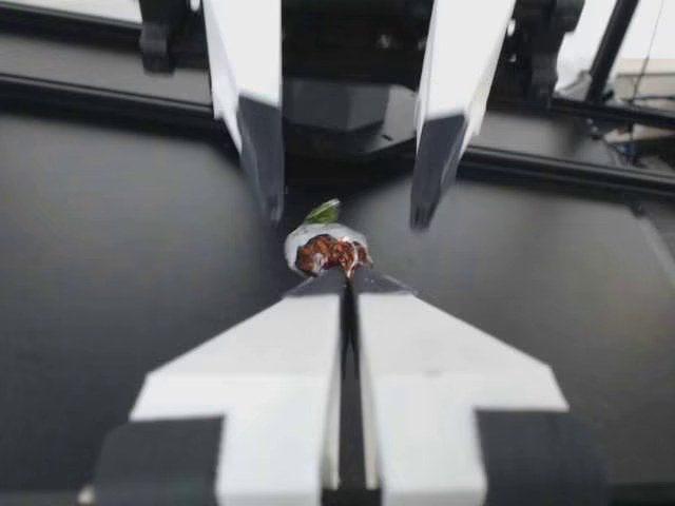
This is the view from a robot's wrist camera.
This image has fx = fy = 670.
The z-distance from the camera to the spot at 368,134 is 59.6 cm.
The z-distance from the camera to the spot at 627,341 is 47.2 cm.
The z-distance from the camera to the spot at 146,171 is 54.0 cm.
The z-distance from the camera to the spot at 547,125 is 72.4 cm.
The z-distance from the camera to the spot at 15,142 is 54.2 cm.
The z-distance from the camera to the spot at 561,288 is 50.7 cm.
